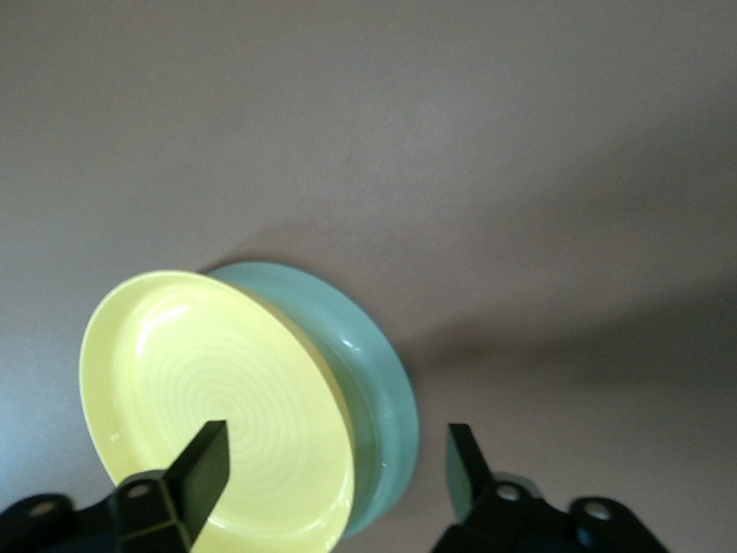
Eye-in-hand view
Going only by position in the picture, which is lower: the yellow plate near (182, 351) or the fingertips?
The fingertips.
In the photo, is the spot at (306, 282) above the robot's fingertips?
Yes.
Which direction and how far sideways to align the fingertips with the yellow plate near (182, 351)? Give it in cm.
Left: 9 cm.
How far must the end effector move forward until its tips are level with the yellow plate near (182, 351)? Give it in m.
0.09 m.
